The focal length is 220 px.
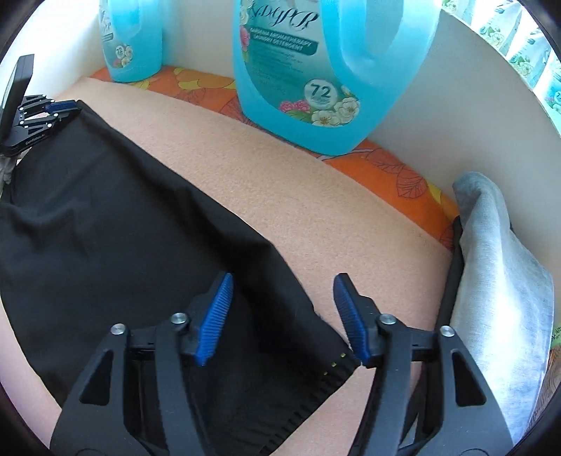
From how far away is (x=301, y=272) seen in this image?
14.0cm

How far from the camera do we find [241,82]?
0.173 meters

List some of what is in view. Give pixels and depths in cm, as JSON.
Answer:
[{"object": "pants", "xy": [122, 218], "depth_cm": 13.2}]

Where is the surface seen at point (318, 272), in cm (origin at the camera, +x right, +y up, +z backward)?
(2.5, -3.4, -14.2)

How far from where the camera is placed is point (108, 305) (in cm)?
10.1

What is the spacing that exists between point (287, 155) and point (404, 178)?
130 mm

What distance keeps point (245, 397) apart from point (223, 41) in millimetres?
358

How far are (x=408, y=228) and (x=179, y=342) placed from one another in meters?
0.189

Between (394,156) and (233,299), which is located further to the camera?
(394,156)

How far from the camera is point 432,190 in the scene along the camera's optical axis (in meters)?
0.205

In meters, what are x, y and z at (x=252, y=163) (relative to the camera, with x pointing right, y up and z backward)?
(-0.024, 0.048, -0.174)

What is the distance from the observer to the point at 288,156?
0.598 feet

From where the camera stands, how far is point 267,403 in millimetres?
93

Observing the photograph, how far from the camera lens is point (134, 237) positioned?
12.7 centimetres

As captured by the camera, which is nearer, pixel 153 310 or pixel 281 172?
pixel 153 310

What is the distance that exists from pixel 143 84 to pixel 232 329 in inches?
14.12

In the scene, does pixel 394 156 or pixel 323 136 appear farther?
pixel 394 156

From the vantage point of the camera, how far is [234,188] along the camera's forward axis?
16.1 cm
